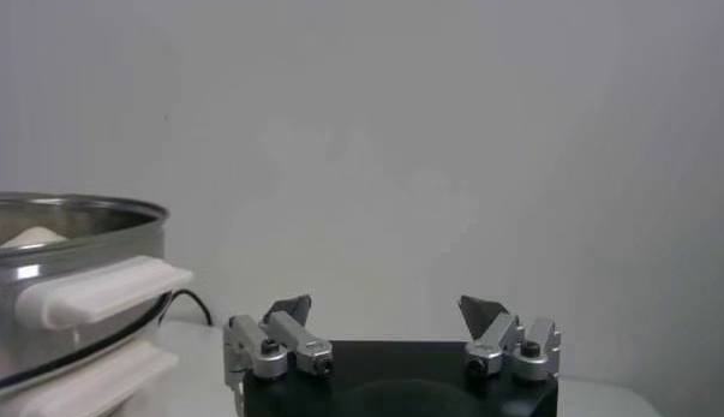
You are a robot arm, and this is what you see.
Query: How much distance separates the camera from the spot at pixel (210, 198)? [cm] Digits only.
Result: 61.1
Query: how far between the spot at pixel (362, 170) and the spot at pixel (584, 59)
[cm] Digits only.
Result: 31.2
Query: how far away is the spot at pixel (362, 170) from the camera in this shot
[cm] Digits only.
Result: 55.8
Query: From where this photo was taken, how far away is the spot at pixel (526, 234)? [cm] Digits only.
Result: 51.6
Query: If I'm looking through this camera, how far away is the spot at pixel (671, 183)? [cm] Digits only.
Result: 47.1
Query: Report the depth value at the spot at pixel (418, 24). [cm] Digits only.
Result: 51.7
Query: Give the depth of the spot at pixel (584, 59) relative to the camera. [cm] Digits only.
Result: 47.6
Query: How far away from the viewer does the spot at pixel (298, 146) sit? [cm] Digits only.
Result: 57.3
